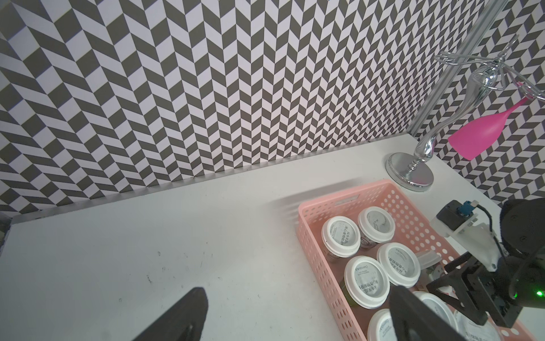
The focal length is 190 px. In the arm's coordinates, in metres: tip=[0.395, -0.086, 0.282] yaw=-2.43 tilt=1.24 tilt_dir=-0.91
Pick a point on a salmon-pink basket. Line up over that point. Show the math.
Salmon-pink basket: at (318, 259)
Spot straight below the gripper: below the picture
Error right in the picture ≈ 0.083 m
Error up in the picture ≈ 0.109 m
Picture right, in the arm's axes = (cos(yaw), sin(yaw)) = (cos(-2.43), sin(-2.43)) = (-0.757, -0.653)
Picture up, in the arm's axes = (-sin(yaw), cos(yaw)) = (0.653, -0.757)
Move = error right · picture right + error up · picture up = 0.083 · (-0.757, -0.653) + 0.109 · (0.653, -0.757) = (0.008, -0.137) m
Target = tip + move = (0.395, -0.086) + (0.008, -0.137) = (0.403, -0.223) m
Distance to move = √(0.008² + (-0.137)²) = 0.137 m
Already lined up (within 0.02 m)? 0.137 ≥ 0.02, so no
